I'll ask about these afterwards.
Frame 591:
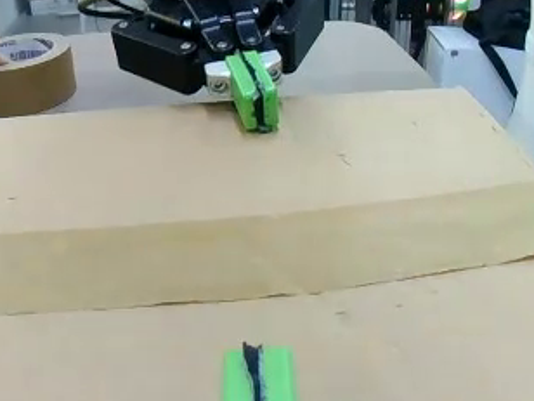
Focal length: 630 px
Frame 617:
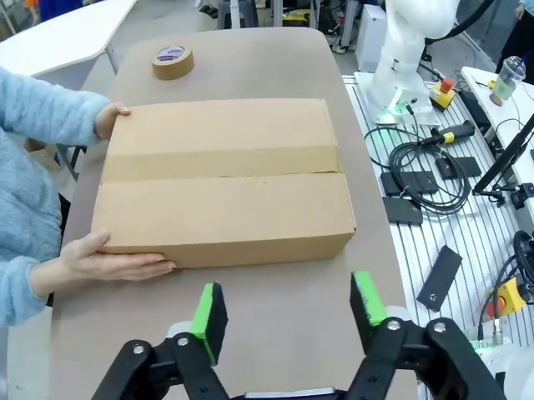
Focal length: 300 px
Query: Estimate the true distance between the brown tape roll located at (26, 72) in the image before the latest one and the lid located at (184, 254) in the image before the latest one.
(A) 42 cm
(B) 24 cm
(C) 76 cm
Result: (A) 42 cm
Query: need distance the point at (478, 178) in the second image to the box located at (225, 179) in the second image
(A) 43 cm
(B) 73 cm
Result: (B) 73 cm
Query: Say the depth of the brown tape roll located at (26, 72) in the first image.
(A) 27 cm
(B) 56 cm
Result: (B) 56 cm
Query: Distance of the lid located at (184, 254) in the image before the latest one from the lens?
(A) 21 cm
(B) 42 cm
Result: (A) 21 cm
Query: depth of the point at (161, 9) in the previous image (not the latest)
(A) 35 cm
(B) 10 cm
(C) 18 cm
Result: (A) 35 cm
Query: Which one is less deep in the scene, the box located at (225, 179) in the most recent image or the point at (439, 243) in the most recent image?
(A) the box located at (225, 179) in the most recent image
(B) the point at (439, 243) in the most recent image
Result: (A) the box located at (225, 179) in the most recent image
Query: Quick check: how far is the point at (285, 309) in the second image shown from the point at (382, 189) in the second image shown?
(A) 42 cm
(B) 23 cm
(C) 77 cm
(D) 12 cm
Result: (A) 42 cm
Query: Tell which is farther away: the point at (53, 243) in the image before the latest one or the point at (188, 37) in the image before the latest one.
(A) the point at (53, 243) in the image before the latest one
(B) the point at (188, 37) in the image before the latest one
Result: (B) the point at (188, 37) in the image before the latest one
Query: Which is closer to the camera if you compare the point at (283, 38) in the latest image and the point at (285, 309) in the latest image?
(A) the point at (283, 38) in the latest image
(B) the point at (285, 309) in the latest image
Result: (B) the point at (285, 309) in the latest image
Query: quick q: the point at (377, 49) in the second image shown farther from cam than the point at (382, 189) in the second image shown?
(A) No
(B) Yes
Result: (B) Yes
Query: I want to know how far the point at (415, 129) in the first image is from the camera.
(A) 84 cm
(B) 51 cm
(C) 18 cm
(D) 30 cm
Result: (D) 30 cm
